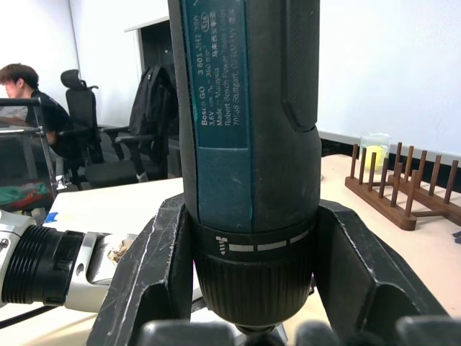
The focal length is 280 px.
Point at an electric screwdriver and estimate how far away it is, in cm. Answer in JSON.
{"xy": [245, 53], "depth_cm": 5.9}
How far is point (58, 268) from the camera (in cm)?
20.6
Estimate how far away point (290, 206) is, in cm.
7.0
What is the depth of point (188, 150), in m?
0.070
